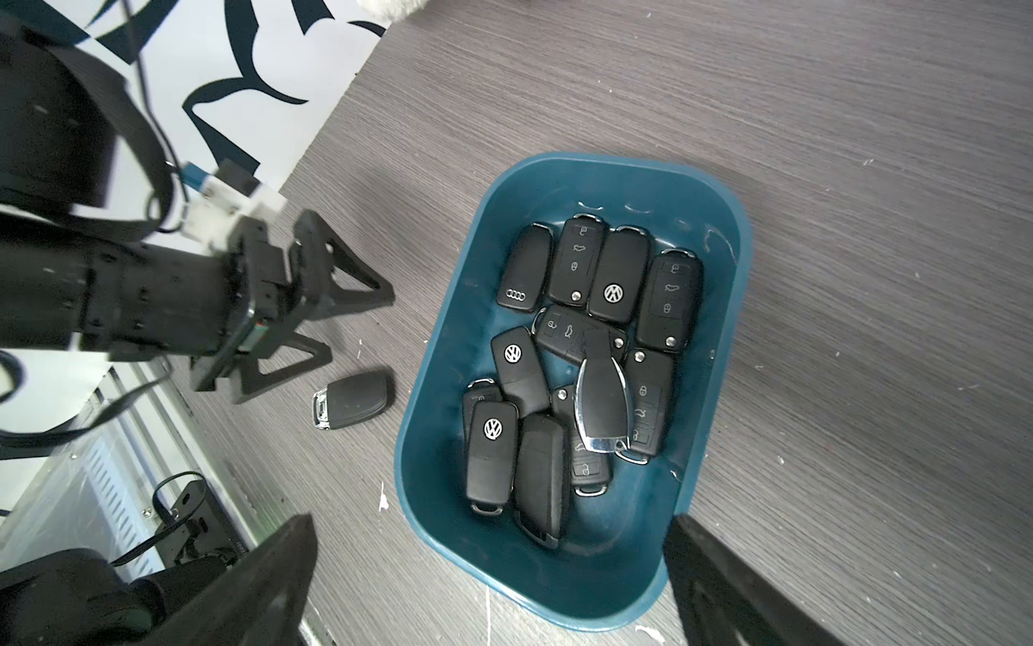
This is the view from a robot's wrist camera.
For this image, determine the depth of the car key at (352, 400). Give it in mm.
315 millimetres
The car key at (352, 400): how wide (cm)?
4.0 centimetres
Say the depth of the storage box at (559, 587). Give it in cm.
20.4 centimetres
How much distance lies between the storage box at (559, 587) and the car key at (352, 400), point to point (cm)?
21.2 centimetres
